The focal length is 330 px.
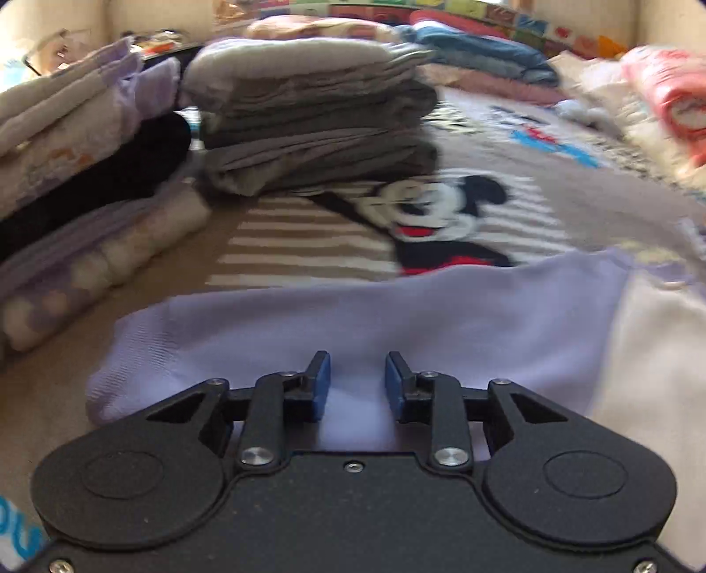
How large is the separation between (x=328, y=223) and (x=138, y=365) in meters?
0.180

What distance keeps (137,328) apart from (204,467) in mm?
146

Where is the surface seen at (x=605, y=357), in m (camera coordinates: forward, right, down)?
(0.158, 0.157, 0.046)

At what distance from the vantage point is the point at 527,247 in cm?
25.0

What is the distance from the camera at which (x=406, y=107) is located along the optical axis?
30.2 centimetres

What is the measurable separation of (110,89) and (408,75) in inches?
10.48

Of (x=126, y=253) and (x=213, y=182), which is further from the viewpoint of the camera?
(x=213, y=182)

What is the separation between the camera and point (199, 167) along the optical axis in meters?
0.248

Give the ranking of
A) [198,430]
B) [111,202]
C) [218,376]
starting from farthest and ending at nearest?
[111,202] > [218,376] > [198,430]

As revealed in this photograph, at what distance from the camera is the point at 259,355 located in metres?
0.159

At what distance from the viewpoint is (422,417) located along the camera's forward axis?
0.321 feet

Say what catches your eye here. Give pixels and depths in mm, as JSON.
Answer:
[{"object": "soft cartoon blanket", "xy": [309, 238], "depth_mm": 249}]

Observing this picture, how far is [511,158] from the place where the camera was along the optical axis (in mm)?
422

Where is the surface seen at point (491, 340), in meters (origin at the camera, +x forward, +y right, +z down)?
(0.172, 0.077, 0.032)

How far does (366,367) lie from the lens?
0.504ft

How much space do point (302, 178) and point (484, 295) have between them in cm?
20.3

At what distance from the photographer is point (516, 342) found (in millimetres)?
171

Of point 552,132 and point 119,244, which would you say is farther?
point 552,132
